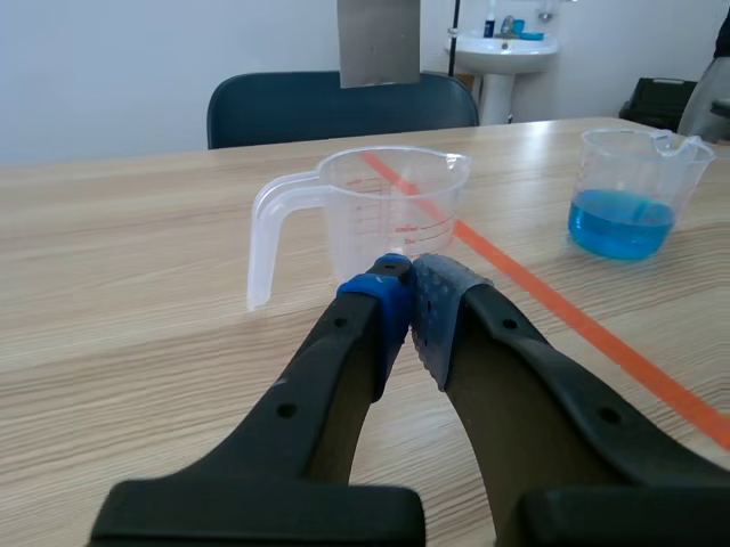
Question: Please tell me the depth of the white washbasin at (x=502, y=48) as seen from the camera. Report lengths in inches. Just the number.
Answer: 76.9

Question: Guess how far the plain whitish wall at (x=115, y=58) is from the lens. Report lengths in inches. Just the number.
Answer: 34.4

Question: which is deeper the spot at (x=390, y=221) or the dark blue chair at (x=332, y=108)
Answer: dark blue chair at (x=332, y=108)

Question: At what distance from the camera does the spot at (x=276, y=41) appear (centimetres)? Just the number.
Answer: 103.0

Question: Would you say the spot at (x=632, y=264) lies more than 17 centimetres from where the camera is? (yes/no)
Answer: Yes.

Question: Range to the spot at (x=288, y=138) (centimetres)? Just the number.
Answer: 67.5

